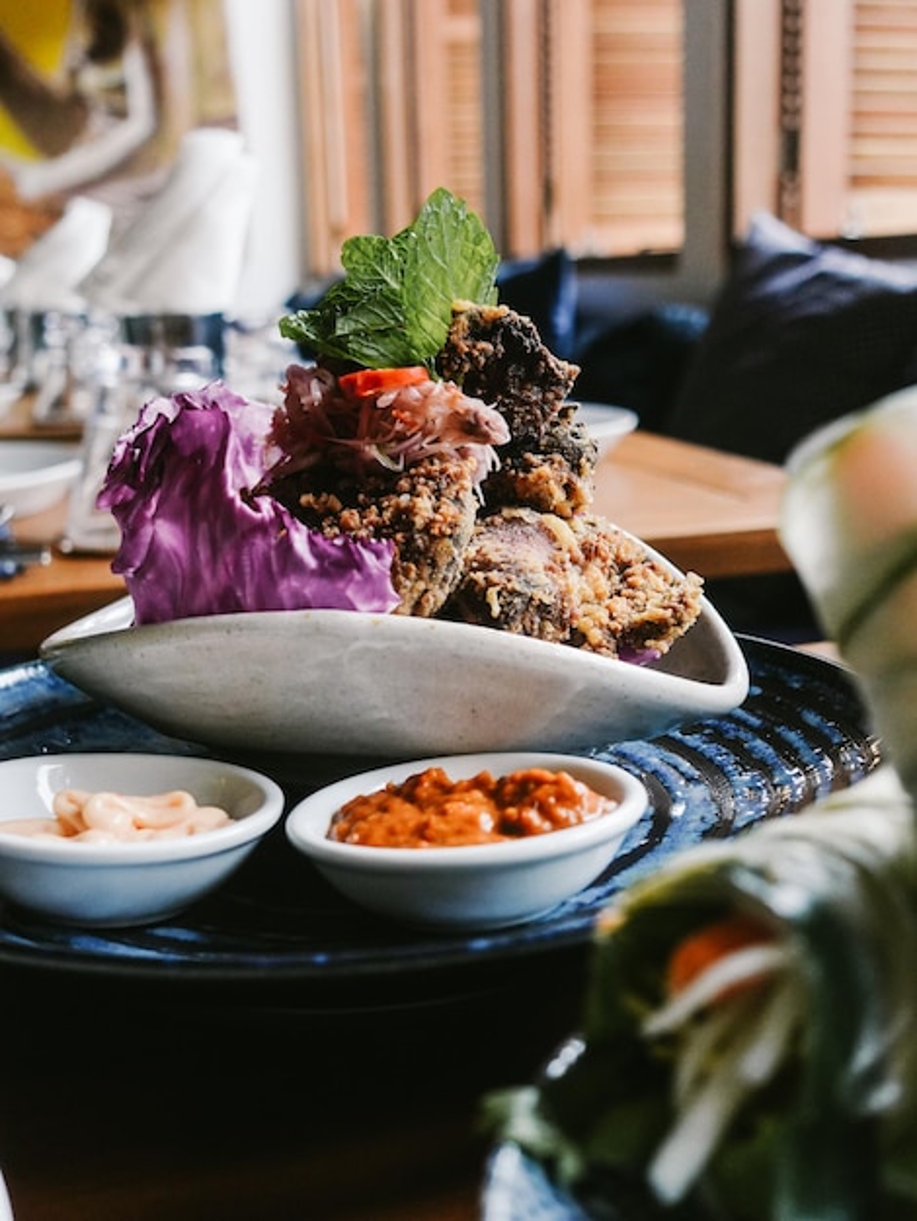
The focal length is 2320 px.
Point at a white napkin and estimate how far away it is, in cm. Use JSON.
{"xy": [184, 235], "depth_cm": 140.0}
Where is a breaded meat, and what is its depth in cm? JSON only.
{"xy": [572, 586], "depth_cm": 58.5}
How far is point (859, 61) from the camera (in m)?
1.752
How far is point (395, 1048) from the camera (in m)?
0.488
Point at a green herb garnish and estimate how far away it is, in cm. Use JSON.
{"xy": [402, 289], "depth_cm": 60.1}
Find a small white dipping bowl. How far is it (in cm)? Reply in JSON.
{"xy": [471, 866], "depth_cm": 47.7}
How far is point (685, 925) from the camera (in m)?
0.382
